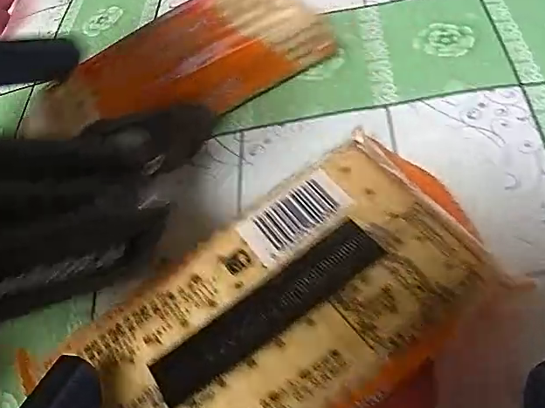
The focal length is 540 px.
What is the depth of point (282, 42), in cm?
17.4
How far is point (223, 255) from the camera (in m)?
0.128
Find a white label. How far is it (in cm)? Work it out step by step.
Location: (293, 220)
Edges: (252, 249), (341, 188)
Size in the image = sqrt((341 - 252)^2 + (249 - 188)^2) = 108 px
True size: about 2.6 cm
Depth = focal length * true size / size in the image = 540 * 2.6 / 108 = 13.0 cm
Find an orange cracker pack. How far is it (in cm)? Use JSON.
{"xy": [244, 357], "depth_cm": 11.2}
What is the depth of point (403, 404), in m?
0.120
